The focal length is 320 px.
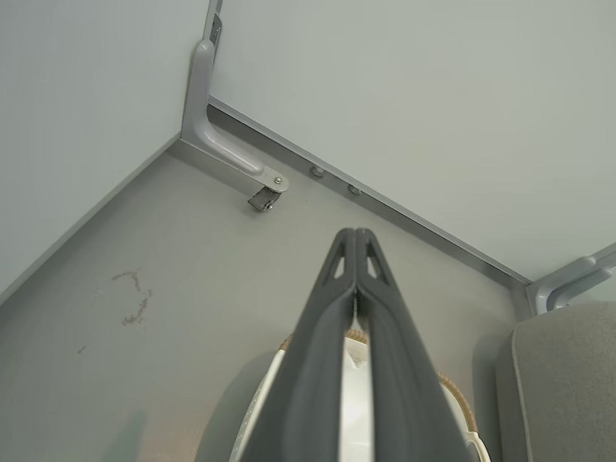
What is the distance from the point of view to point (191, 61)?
46.2cm

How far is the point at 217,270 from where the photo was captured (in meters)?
0.550

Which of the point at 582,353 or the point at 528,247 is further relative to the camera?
the point at 528,247

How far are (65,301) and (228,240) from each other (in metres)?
0.243

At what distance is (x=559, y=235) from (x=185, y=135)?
82.1 cm

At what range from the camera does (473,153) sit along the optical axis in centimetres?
57.5

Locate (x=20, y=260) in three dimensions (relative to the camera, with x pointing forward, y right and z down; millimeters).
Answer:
(356, -305, 32)

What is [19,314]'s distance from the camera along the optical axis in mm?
420

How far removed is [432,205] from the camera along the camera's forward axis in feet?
2.279

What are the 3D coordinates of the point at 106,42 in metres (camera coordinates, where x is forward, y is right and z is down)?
(0.295, -0.186, -0.175)

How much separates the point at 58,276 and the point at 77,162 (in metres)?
0.193

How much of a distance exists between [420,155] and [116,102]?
511mm

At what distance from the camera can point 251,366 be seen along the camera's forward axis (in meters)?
0.487

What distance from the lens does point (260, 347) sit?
50.7cm

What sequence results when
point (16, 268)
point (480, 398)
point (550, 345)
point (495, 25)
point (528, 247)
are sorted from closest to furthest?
point (16, 268) → point (495, 25) → point (550, 345) → point (480, 398) → point (528, 247)

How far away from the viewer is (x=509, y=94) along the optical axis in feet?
1.582

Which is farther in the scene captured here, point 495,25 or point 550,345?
point 550,345

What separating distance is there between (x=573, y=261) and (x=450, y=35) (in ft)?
2.078

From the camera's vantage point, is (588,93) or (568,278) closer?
(588,93)

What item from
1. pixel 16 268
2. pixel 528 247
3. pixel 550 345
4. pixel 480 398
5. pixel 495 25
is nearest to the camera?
pixel 16 268

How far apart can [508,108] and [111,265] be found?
2.280 ft

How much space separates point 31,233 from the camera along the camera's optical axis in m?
0.350

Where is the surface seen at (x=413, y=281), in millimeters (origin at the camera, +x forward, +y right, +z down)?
(710, 249, 118)
